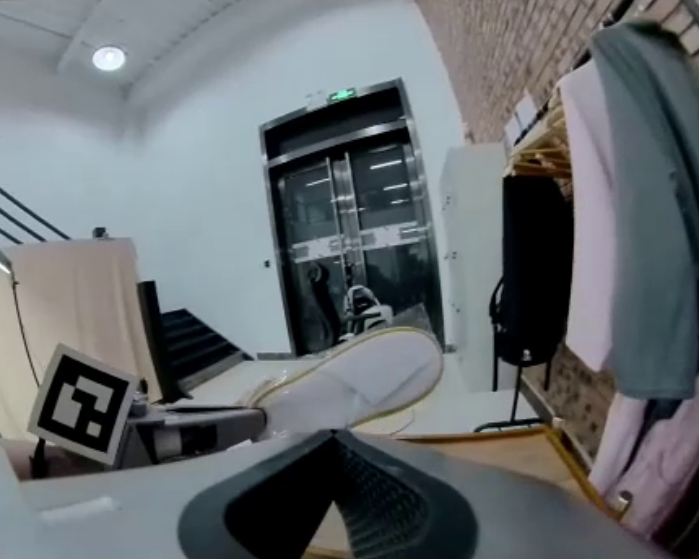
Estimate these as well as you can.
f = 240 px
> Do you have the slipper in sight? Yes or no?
Yes
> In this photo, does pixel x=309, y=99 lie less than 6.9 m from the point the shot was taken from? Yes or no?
Yes
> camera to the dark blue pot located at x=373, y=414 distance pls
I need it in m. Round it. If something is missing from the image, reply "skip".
skip
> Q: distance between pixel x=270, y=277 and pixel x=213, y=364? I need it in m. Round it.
1.4 m
